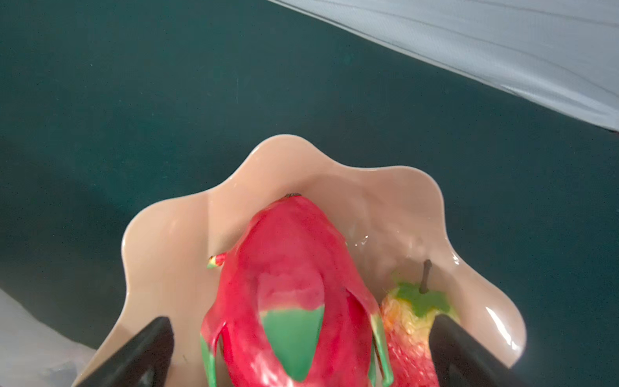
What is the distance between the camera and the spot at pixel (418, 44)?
That's 26.5 cm.
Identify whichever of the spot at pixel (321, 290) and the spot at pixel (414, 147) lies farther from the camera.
The spot at pixel (414, 147) is more distant.
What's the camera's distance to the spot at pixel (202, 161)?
About 22.8 cm.
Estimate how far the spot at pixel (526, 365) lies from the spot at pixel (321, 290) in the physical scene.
Around 22.5 cm.
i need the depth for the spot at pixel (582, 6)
It's 19.6 cm away.
